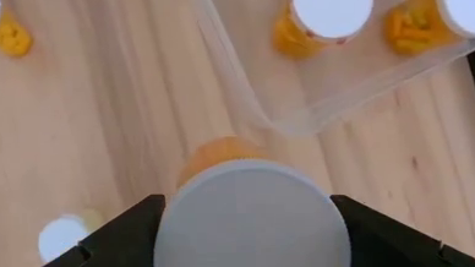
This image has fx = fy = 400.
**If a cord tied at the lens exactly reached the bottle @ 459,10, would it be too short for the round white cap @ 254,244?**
no

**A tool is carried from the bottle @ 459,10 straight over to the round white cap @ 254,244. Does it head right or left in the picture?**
left

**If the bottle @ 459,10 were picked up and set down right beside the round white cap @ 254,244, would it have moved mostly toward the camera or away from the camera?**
toward the camera

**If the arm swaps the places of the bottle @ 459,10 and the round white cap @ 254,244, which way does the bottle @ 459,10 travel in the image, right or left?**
left

